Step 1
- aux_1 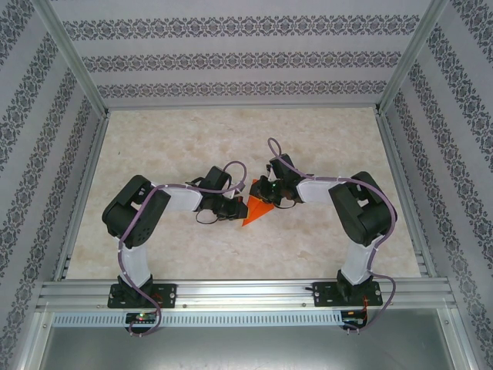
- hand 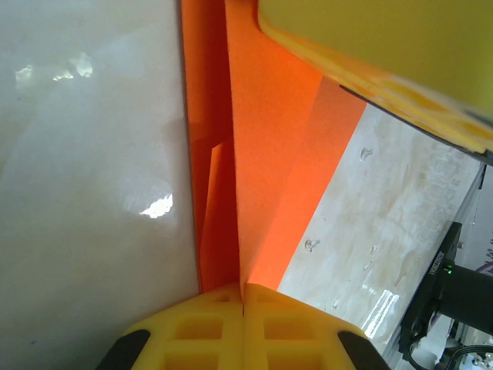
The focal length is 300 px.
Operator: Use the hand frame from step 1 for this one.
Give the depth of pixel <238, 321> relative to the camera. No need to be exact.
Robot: around 68mm
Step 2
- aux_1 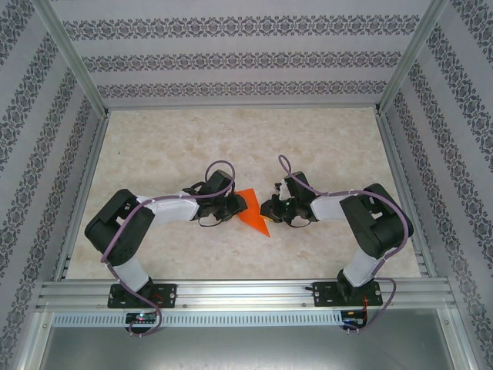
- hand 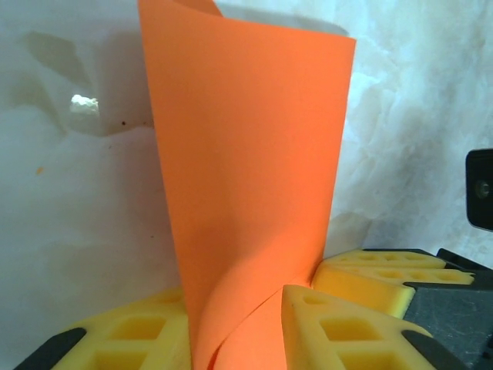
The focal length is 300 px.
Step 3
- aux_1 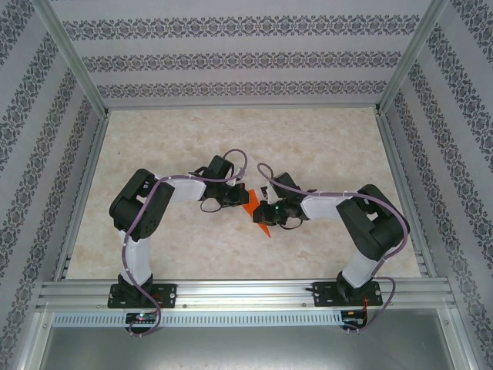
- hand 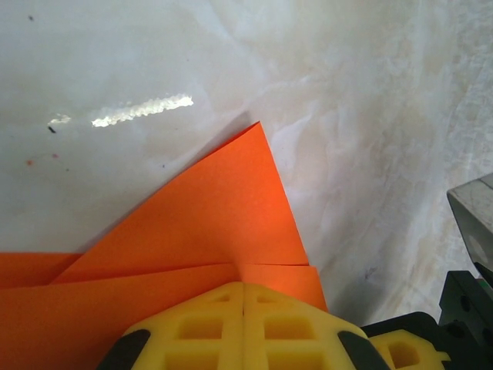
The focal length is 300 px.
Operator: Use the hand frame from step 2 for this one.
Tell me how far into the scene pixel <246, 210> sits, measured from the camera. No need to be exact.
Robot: around 99mm
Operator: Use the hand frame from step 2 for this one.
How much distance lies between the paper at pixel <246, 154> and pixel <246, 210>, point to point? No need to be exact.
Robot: around 19mm
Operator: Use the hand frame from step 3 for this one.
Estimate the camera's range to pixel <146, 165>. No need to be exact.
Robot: around 66mm
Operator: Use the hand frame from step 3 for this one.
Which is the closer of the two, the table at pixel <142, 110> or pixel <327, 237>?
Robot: the table at pixel <142, 110>
